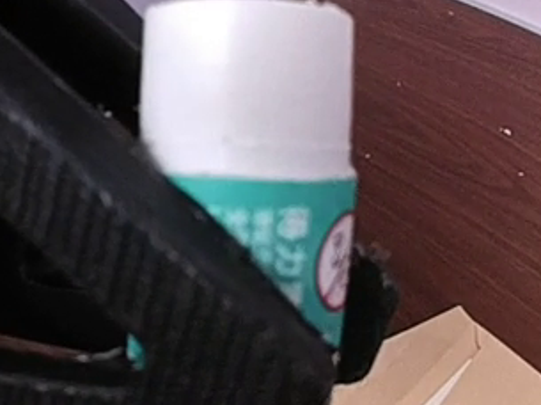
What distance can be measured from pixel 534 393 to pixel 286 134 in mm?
406

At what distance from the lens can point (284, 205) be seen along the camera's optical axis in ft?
0.175

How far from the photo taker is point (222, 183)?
0.053 metres

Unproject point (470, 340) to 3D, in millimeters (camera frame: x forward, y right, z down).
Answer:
(421, 150, 99)

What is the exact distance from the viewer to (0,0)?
89 millimetres

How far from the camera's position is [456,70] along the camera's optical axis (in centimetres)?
62.3

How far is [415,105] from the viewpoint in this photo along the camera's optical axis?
23.36 inches

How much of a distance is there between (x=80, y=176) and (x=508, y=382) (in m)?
0.415

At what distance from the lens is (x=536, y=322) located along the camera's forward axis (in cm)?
42.3

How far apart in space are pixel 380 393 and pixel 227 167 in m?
0.381

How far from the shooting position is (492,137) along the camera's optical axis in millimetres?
553

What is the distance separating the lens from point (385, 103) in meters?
0.603

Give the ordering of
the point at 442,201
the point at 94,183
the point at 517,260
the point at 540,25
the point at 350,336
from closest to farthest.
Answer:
the point at 94,183 → the point at 350,336 → the point at 517,260 → the point at 442,201 → the point at 540,25

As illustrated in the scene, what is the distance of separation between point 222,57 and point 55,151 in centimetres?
1.7

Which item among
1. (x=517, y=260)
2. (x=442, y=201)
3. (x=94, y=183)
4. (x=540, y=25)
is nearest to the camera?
(x=94, y=183)

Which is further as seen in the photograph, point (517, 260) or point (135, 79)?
point (517, 260)

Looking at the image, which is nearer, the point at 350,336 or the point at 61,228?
the point at 61,228

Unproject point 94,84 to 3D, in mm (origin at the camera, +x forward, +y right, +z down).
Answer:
(95, -29, -20)

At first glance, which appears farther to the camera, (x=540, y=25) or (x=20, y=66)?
(x=540, y=25)

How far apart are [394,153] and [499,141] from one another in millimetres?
104

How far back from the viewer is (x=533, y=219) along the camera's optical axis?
1.590ft

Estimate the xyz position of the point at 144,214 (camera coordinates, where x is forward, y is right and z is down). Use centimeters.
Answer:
(4.7, -1.0, 0.1)

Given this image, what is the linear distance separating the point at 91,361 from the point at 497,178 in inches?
20.31
